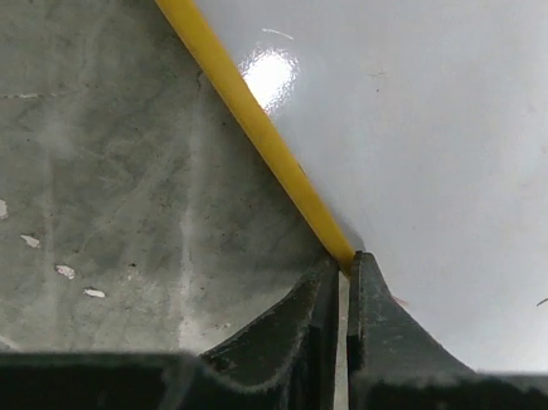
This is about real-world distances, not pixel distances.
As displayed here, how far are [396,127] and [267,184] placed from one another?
0.035 metres

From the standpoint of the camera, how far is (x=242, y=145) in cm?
12.6

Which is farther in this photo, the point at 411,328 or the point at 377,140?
the point at 377,140

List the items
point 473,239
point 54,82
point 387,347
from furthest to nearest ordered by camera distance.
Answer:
1. point 473,239
2. point 54,82
3. point 387,347

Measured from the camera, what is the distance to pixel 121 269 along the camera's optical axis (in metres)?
0.133

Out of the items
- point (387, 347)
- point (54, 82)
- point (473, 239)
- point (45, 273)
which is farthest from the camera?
point (473, 239)

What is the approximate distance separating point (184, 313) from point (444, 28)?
0.315 ft

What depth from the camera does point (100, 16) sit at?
0.104 metres

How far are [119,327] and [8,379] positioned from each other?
0.108m

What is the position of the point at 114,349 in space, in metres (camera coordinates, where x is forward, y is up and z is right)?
(0.144, -0.036, -0.039)

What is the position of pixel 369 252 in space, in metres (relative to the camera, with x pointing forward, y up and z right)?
(0.152, -0.013, 0.027)

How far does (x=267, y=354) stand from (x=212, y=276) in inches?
2.46

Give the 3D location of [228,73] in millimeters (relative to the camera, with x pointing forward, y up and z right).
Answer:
(112, 26, -9)

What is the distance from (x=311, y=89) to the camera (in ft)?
0.400

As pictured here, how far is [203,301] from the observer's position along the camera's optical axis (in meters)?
0.145

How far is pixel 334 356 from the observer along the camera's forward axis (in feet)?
0.344

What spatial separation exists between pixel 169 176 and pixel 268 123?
0.025 metres

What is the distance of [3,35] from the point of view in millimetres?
102

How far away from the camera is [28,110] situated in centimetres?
11.0

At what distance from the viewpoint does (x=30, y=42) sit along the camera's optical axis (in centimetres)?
10.4

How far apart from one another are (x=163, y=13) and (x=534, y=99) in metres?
0.099

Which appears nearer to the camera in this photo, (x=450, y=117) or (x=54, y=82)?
(x=54, y=82)

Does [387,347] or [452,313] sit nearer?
[387,347]
